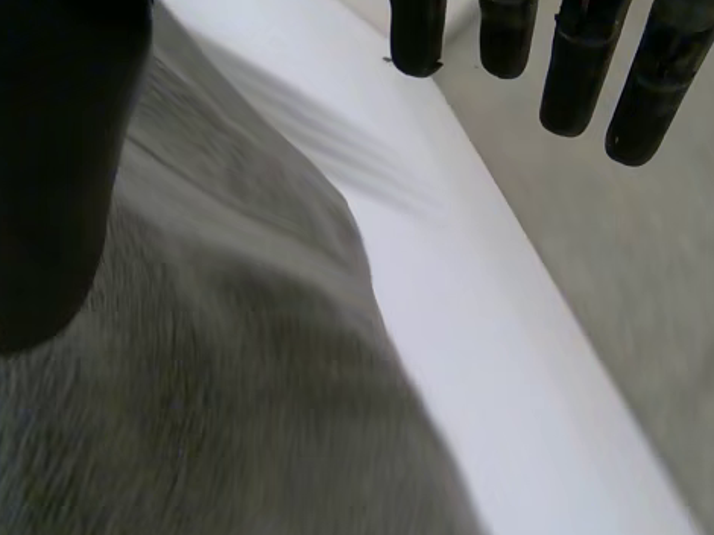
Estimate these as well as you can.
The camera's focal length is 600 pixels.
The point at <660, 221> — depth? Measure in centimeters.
~63.6 centimeters
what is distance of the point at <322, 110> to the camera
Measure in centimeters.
~51.2 centimeters
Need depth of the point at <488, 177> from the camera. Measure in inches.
~30.6 inches
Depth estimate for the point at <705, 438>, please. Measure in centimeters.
~56.1 centimeters
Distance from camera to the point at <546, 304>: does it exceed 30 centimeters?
yes
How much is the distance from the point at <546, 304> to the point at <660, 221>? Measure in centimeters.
~15.9 centimeters
